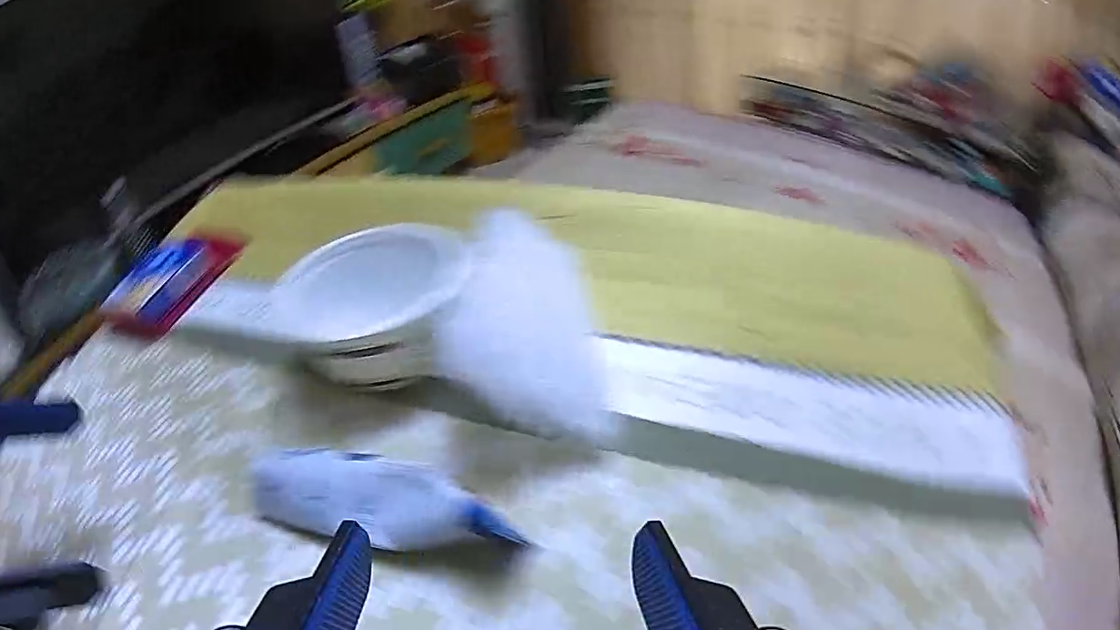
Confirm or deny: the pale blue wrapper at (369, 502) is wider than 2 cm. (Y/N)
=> Y
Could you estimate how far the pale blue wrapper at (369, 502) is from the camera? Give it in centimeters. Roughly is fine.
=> 21 cm
